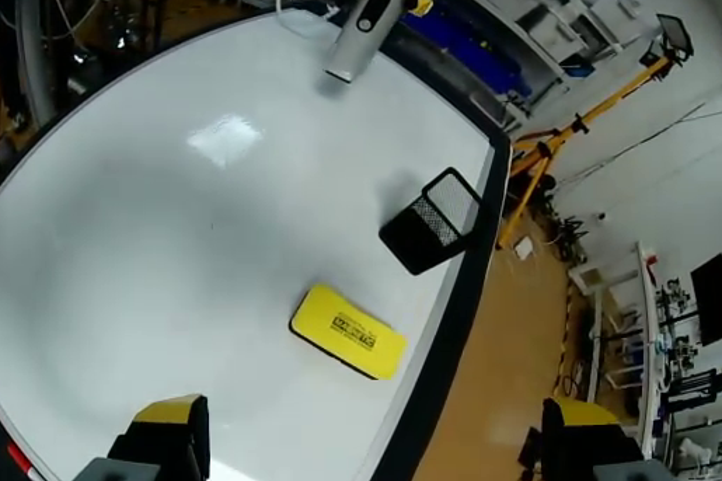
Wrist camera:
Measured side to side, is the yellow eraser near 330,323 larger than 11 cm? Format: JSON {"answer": false}
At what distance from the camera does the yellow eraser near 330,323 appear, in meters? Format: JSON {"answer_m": 0.266}
